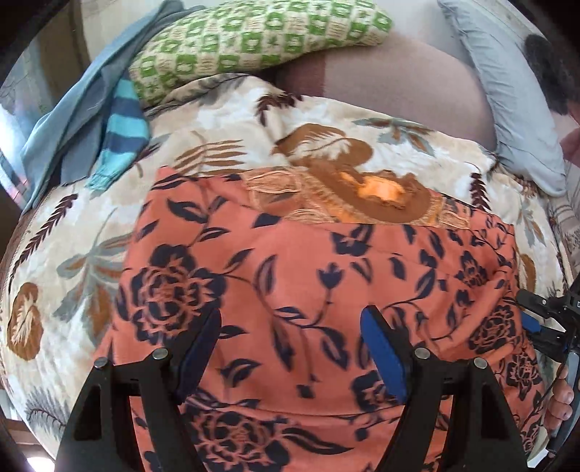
> Who's farther from the camera here, pixel x=177, y=147 or pixel x=208, y=95?
Pixel x=208, y=95
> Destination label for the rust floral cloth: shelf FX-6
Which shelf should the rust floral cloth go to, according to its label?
It should go to shelf FX-6.
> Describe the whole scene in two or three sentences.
A rust-coloured cloth with a dark floral print is spread in the foreground over a cream fabric printed with leaves. Behind it are cushions and a draped blue fabric with a striped section. Dark gripper fingers with blue parts reach in from the bottom, and part of a hand and another dark device show at the right edge.
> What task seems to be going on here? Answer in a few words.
Handling or arranging fabric.
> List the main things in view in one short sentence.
There is a rust floral cloth, a cream leaf-print fabric, a green and white patterned cushion, a mauve cushion, a light blue cushion, a blue fabric with stripes, dark gripper fingers and part of a hand.
> What's the camera's distance to the mauve quilted cushion at x=405, y=80?
317 millimetres
